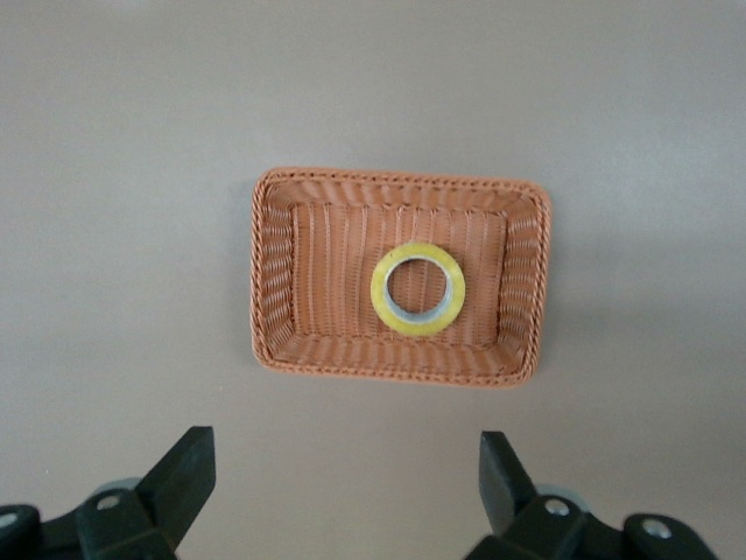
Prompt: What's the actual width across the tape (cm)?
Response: about 11.1 cm

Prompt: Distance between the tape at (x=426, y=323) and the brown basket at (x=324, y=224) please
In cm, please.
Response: about 18.2 cm

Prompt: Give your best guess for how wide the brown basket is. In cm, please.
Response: about 24.3 cm

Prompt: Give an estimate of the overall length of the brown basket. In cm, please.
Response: about 34.5 cm

